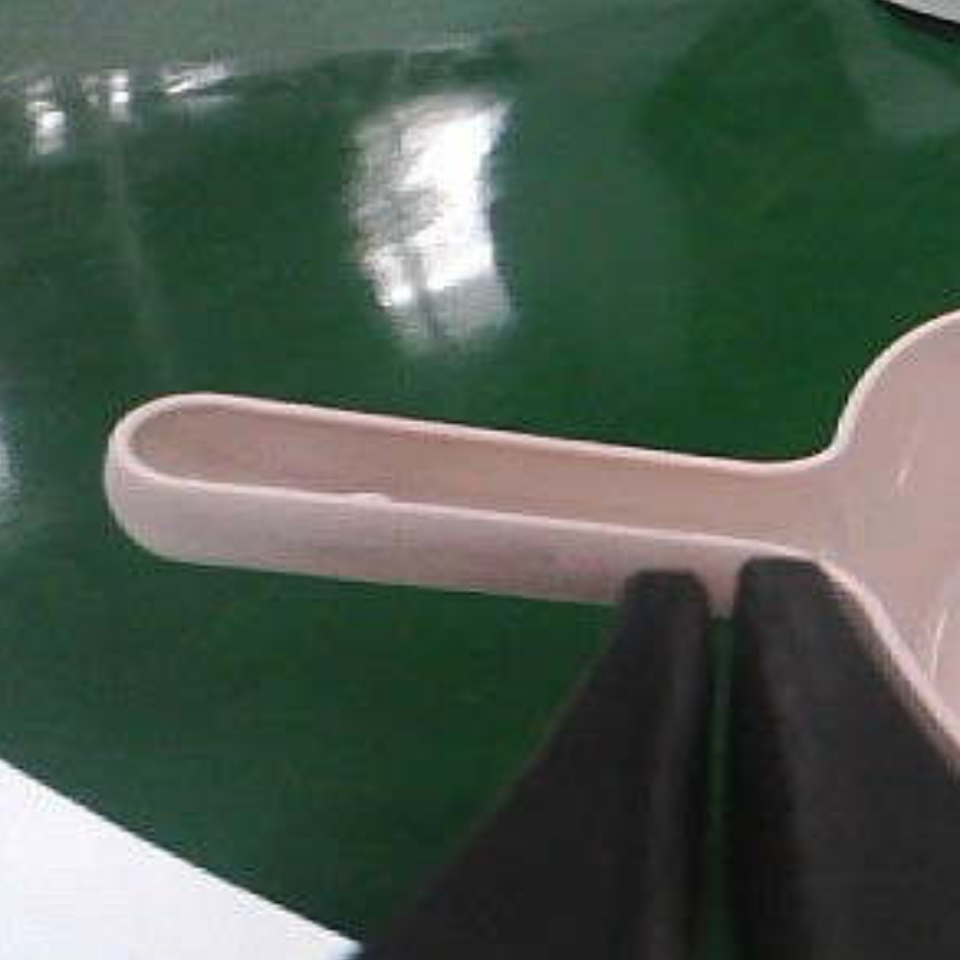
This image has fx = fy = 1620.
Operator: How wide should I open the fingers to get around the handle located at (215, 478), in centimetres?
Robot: 2.8
